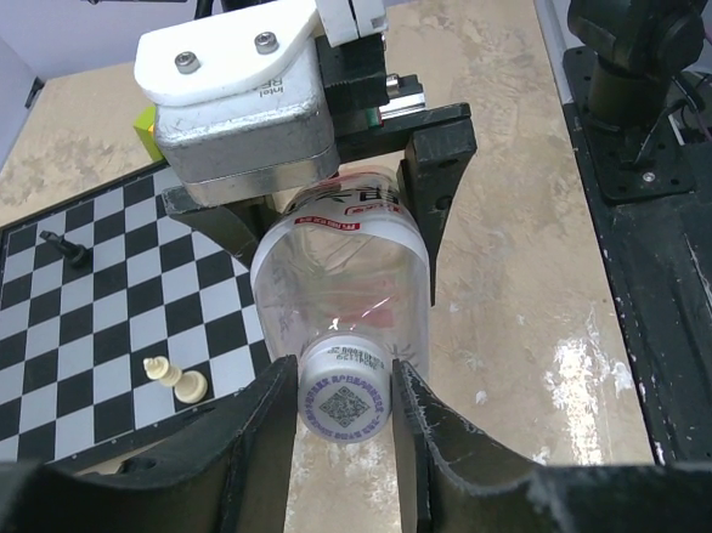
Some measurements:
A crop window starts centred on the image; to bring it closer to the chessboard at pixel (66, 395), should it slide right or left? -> Left.
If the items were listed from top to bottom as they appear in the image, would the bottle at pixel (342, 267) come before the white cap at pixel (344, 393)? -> Yes.
